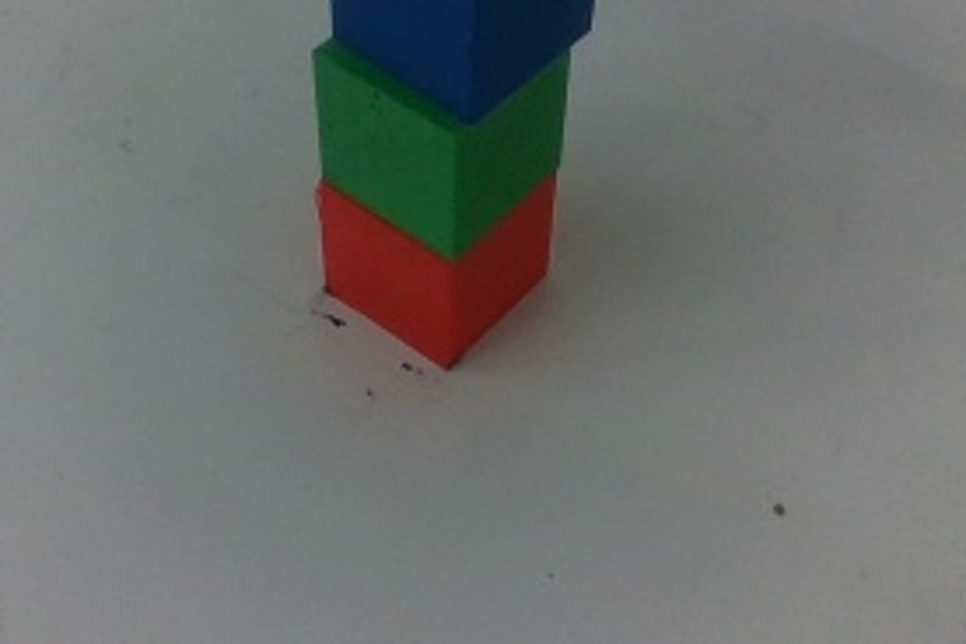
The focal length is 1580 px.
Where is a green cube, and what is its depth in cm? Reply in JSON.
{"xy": [432, 169], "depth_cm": 40.9}
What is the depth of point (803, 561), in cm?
43.0
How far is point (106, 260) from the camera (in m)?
0.495
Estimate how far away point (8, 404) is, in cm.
45.9
